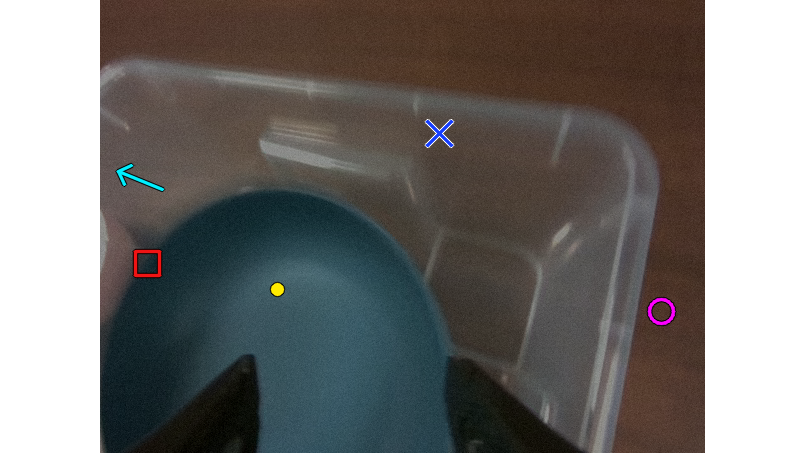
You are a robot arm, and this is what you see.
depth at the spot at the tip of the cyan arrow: 23.5 cm
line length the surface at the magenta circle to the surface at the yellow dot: 23.4 cm
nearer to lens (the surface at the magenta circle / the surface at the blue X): The surface at the blue X
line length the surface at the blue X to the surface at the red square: 18.9 cm
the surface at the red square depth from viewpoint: 23.3 cm
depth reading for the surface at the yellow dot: 26.3 cm
